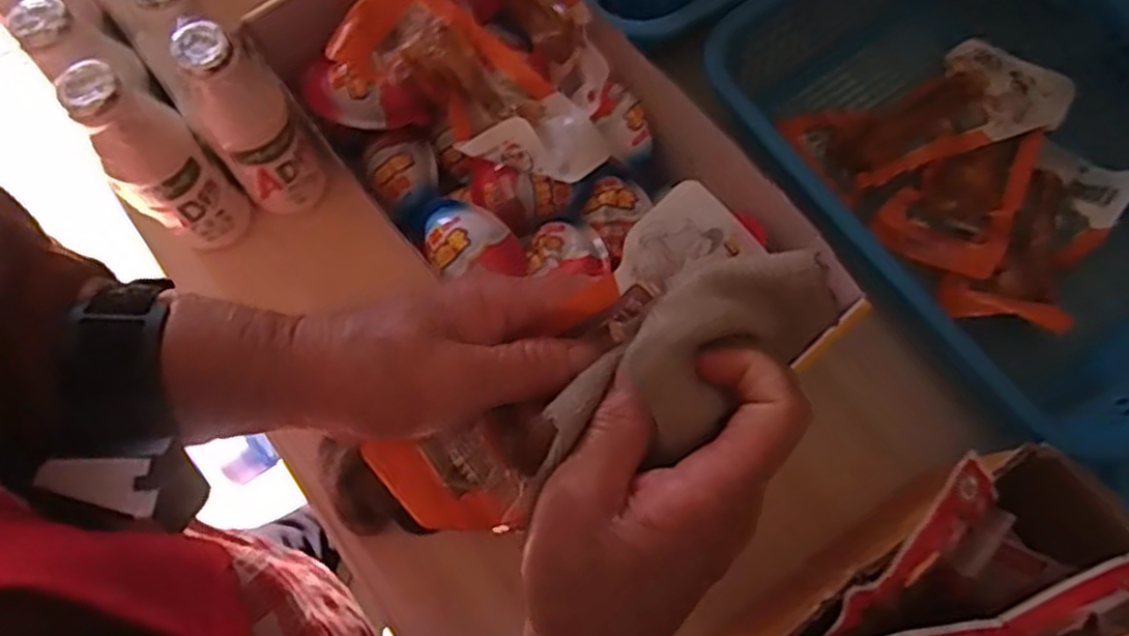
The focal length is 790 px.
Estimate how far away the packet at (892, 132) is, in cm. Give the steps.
Edges: (808, 166), (1066, 76)
Real size ≈ 18.7 cm
Size in the image = √((1066 - 808)² + (166 - 76)²) = 273 px
Depth = focal length × real size / size in the image = 790 × 18.7 / 273 = 54.1 cm
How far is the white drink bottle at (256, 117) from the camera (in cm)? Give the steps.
Edges: (183, 23), (311, 208)
Real size ≈ 13.0 cm
Size in the image = √((311 - 183)² + (208 - 23)²) = 225 px
Depth = focal length × real size / size in the image = 790 × 13.0 / 225 = 45.6 cm
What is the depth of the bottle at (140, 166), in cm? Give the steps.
Edges: (73, 64), (222, 247)
Real size ≈ 13.3 cm
Size in the image = √((222 - 73)² + (247 - 64)²) = 236 px
Depth = focal length × real size / size in the image = 790 × 13.3 / 236 = 44.5 cm
